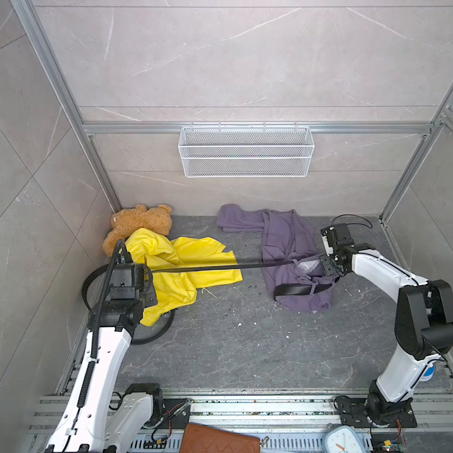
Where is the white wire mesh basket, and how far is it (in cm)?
(211, 157), 95.1 cm
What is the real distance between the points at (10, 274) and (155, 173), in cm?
59.6
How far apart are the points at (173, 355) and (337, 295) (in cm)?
59.5
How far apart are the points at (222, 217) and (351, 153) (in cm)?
56.6
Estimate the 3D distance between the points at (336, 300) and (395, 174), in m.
0.57
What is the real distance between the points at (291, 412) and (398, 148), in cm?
96.4
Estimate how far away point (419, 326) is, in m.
0.49
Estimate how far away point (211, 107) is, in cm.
89.4
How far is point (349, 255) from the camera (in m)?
0.69
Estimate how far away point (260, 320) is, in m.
0.93
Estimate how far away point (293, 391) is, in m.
0.81
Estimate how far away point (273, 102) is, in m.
0.88
